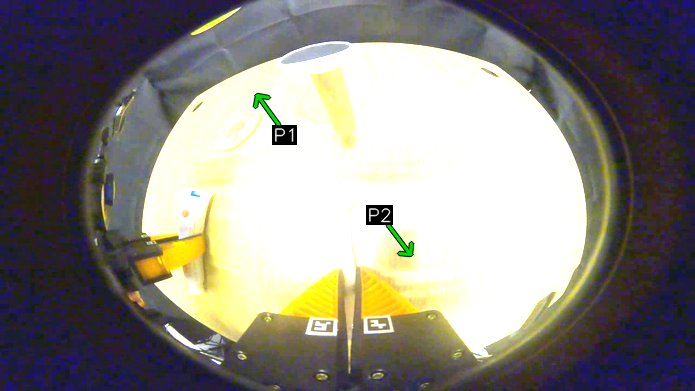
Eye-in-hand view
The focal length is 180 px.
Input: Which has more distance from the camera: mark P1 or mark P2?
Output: That's mark P1.
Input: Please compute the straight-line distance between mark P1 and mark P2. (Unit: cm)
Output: ~38.5 centimeters
